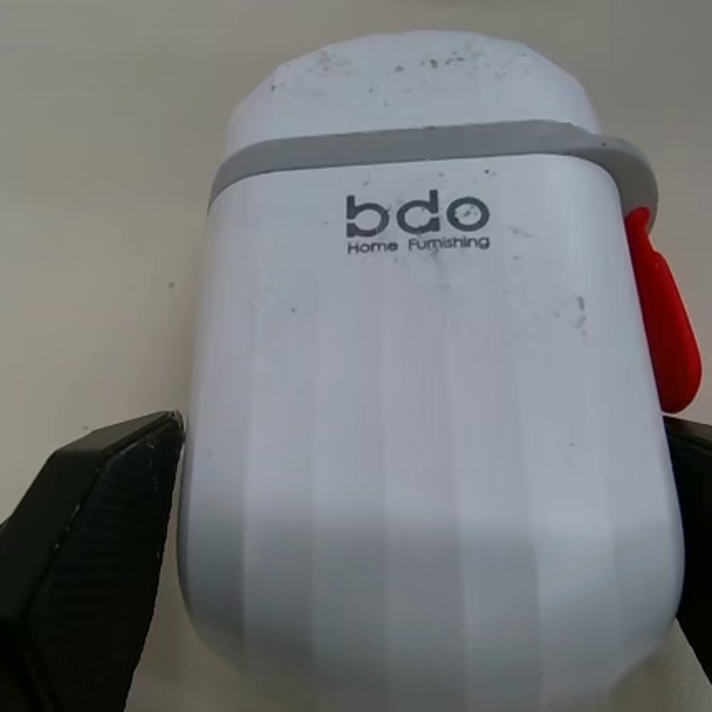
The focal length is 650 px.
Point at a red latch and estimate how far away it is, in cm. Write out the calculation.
Position in the image: (663, 315)
Endpoints: (645, 208), (686, 408)
Size in pixels = √((686 − 645)² + (408 − 208)²) = 204 px
True size ≈ 3.2 cm
Depth = focal length × true size ÷ size in pixels = 650 × 3.2 ÷ 204 = 10.2 cm
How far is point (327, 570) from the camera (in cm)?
7.1
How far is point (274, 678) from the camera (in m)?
0.07
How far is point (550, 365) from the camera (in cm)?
7.5
